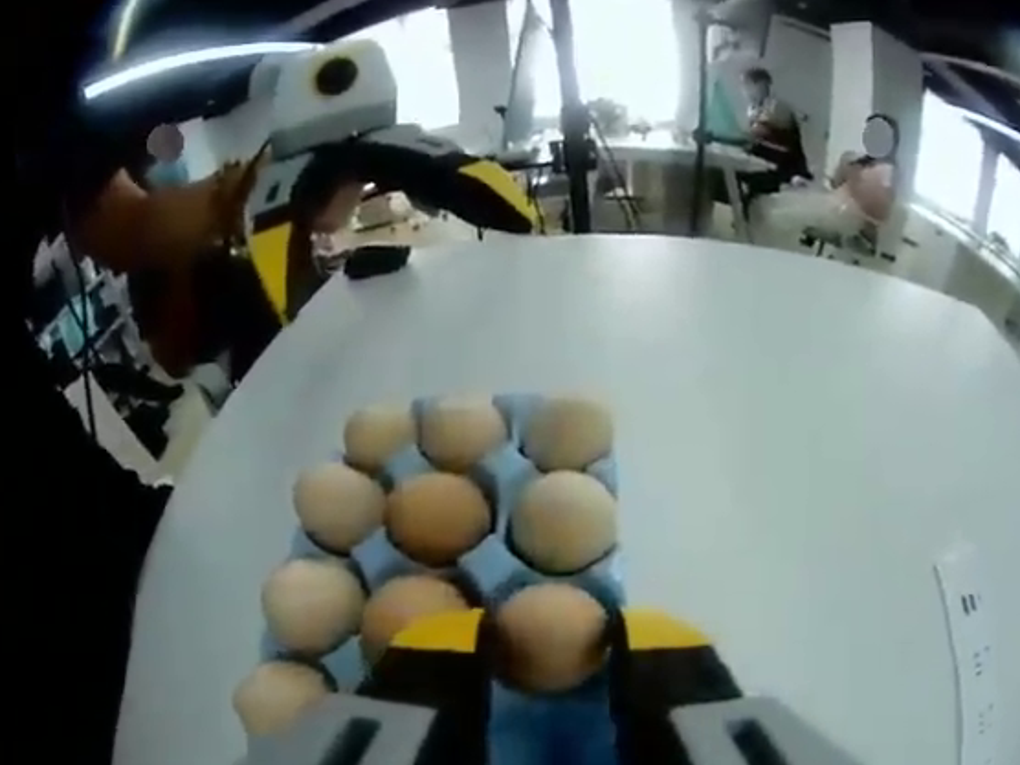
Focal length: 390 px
- the tan egg at (565, 510) how wide
A. 84 mm B. 40 mm C. 19 mm D. 177 mm
- B. 40 mm
- From this vantage point, how far off is the tan egg at (565, 510)?
A. 136 mm B. 196 mm C. 282 mm D. 94 mm
- A. 136 mm
- How far apart, point to point, are the brown oval egg at (312, 600) and the tan egg at (565, 510)?
A. 102 mm B. 215 mm C. 23 mm D. 48 mm
- A. 102 mm
